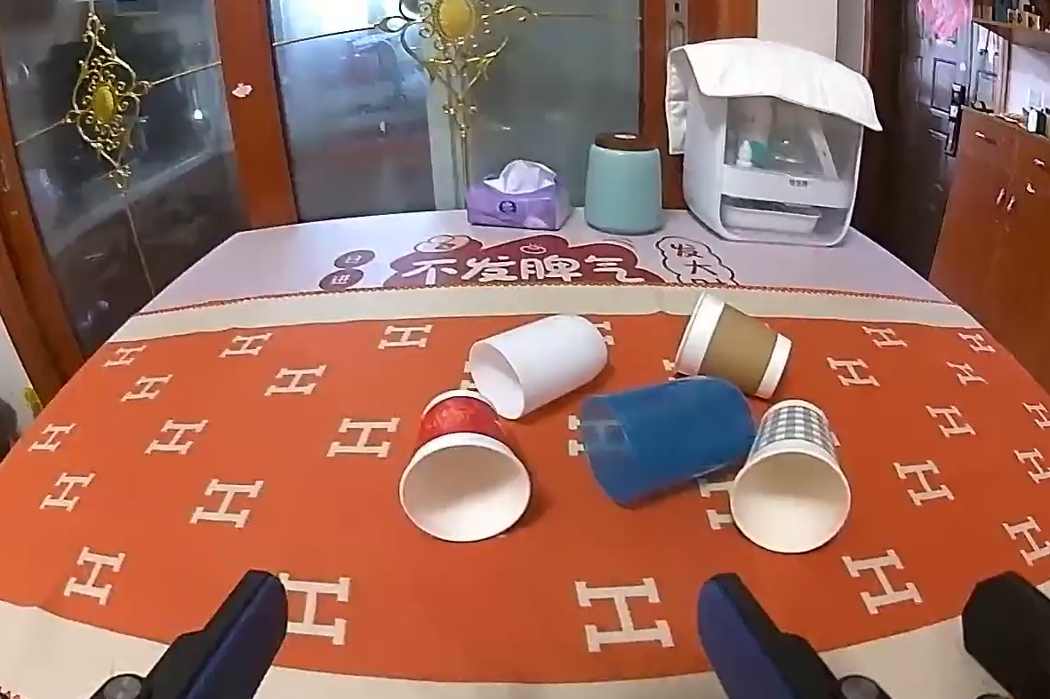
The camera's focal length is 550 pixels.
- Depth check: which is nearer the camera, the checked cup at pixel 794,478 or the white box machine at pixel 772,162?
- the checked cup
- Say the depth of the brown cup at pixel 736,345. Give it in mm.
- 399 mm
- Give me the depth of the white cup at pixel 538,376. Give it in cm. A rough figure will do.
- 39 cm
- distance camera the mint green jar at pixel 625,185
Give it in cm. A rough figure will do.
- 70 cm
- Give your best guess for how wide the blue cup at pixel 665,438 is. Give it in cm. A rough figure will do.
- 7 cm
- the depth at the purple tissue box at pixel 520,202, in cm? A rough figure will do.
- 75 cm
